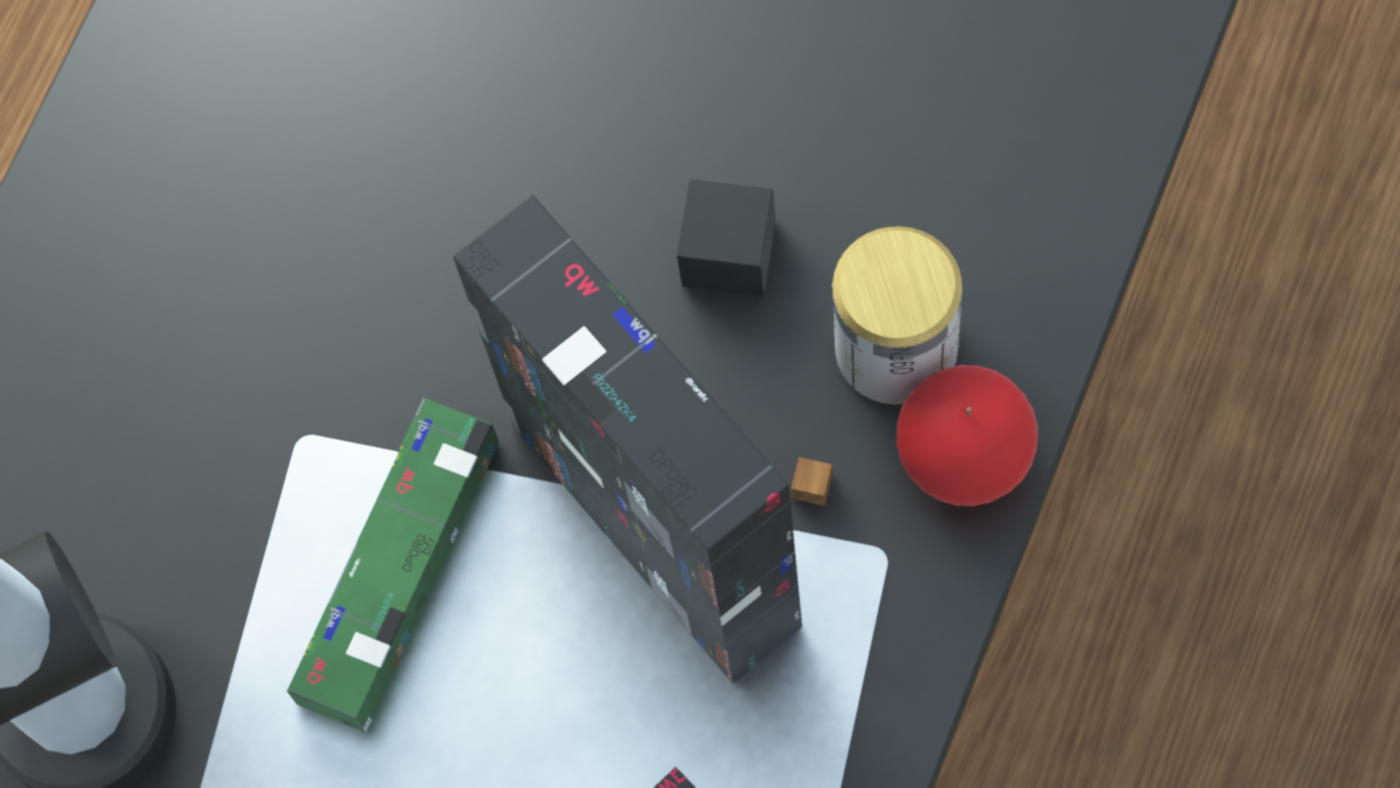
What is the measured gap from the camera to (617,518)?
5.769ft

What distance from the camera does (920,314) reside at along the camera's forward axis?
1.77 metres

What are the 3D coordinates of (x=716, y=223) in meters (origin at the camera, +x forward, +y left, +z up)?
(1.861, -0.010, 0.102)

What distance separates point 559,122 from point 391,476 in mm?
261

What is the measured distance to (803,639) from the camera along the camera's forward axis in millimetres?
1826

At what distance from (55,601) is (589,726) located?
34.2 cm

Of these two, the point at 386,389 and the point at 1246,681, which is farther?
the point at 1246,681

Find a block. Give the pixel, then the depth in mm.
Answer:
(811, 481), 1837 mm

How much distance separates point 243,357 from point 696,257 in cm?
28.8

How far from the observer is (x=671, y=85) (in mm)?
1948

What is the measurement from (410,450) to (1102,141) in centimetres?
46.7

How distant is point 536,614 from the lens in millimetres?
1840

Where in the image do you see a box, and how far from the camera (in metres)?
[635,438], 1.575 metres

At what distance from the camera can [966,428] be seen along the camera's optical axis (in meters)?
1.78

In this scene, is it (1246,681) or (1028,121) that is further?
(1246,681)

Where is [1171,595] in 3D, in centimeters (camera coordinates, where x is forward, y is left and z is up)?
(261.3, -39.6, -16.9)

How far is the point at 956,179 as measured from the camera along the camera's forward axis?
1.92 metres

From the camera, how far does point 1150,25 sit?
1.94 meters
